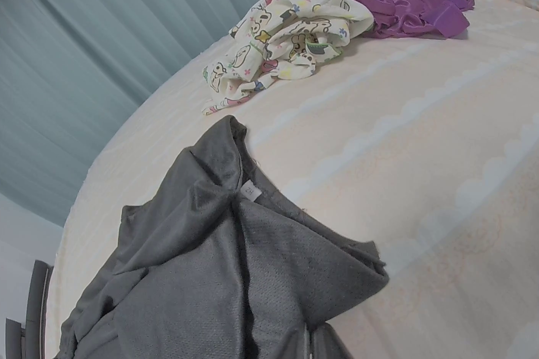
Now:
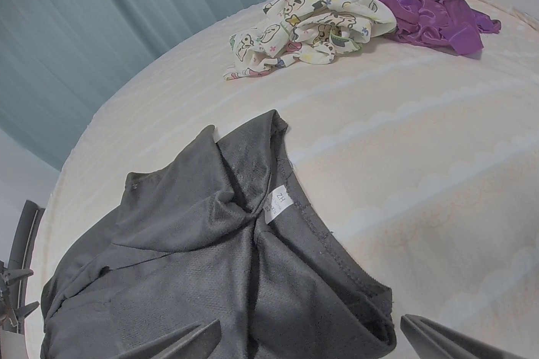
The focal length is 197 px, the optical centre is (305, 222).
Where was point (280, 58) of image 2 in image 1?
[258, 80]
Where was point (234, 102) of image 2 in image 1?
hidden
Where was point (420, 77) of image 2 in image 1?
[416, 69]
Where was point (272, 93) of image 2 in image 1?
[256, 120]
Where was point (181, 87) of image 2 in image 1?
[163, 131]
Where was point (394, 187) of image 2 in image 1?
[426, 208]
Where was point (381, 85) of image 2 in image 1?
[375, 86]
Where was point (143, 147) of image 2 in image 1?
[132, 201]
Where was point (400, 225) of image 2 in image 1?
[445, 258]
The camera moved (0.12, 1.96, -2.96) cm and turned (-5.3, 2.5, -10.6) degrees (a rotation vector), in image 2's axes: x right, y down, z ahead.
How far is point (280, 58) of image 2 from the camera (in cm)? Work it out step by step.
Same point in image 1: (258, 80)
Lens distortion: too large to triangulate
Estimated depth ≈ 22.1 cm
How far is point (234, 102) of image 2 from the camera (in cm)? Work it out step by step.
Same point in image 1: hidden, so can't triangulate
Estimated depth ≈ 22.3 cm
